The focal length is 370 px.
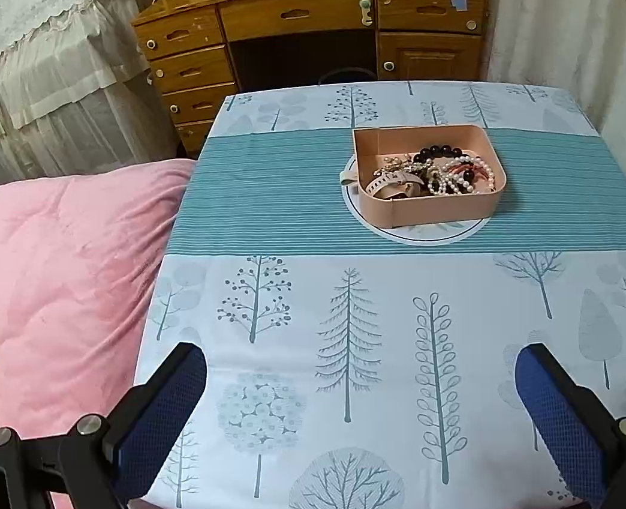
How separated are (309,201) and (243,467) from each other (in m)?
0.32

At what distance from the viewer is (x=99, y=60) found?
1032 mm

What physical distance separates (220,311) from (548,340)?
1.152 ft

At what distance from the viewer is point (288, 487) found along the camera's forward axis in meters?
0.29

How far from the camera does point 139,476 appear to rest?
2.85 inches

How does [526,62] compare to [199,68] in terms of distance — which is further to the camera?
[199,68]

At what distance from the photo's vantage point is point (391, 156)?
487 millimetres

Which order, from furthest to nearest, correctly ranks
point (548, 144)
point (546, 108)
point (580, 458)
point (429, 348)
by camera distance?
point (546, 108), point (548, 144), point (429, 348), point (580, 458)

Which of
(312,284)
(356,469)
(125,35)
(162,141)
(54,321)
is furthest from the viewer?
(162,141)

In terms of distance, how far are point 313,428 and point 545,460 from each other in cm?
22.1

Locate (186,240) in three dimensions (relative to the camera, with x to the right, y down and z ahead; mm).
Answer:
(-167, -17, 465)

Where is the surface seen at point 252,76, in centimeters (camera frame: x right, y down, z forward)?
(-24.5, -66.6, 127.3)

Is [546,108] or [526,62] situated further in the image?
[526,62]

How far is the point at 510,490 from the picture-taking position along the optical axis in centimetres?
24.5

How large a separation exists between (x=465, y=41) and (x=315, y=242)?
3.117 feet

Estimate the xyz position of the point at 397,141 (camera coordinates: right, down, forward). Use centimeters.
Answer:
(11.1, -15.1, 46.8)

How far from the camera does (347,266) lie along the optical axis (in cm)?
40.4

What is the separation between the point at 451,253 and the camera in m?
0.39

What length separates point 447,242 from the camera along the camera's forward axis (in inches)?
15.73

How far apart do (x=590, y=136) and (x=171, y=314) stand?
675mm

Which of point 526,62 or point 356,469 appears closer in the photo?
point 356,469

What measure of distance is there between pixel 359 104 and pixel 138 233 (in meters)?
0.48

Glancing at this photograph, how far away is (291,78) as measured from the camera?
1.50m
